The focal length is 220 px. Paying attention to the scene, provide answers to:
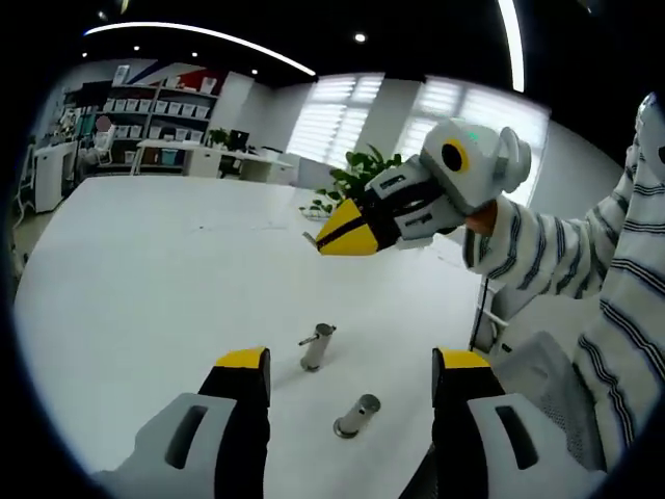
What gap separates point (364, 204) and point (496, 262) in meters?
0.163

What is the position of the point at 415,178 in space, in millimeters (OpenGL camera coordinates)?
(63, 71, -189)

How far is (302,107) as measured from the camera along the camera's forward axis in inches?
143.97

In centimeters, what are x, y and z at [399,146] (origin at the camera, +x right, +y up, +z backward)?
(66.1, 138.0, -251.5)

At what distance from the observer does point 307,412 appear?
181 mm

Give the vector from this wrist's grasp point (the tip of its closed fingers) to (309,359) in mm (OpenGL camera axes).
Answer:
(-48, -61, -113)

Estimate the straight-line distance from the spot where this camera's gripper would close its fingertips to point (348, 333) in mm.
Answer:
215

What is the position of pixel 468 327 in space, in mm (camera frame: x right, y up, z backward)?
(294, -180, -458)

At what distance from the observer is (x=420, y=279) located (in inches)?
25.43

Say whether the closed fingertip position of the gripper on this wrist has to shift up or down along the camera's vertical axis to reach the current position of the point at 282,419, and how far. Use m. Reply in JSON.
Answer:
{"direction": "down", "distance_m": 0.102}

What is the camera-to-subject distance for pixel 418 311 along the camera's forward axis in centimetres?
45.8

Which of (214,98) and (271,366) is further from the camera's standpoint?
(214,98)

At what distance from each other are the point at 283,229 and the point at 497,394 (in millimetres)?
618

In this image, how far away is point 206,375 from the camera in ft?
0.546

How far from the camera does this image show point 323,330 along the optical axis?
0.716 feet

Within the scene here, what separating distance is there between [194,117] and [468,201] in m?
5.326

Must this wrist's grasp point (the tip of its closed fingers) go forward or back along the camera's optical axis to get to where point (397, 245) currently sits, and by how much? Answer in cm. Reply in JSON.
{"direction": "forward", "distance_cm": 6.9}

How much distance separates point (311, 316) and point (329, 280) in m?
0.132

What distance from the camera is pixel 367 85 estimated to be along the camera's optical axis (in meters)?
2.780

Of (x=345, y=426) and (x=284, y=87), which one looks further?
(x=284, y=87)

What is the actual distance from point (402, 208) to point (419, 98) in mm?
3040

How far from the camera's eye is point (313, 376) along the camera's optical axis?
0.227m

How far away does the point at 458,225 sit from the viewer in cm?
17.7

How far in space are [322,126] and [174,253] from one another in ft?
12.399

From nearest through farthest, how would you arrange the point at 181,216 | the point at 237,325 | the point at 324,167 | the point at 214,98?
the point at 237,325 < the point at 181,216 < the point at 324,167 < the point at 214,98

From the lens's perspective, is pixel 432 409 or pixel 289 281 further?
pixel 289 281

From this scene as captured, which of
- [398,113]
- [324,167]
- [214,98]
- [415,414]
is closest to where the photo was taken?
[415,414]
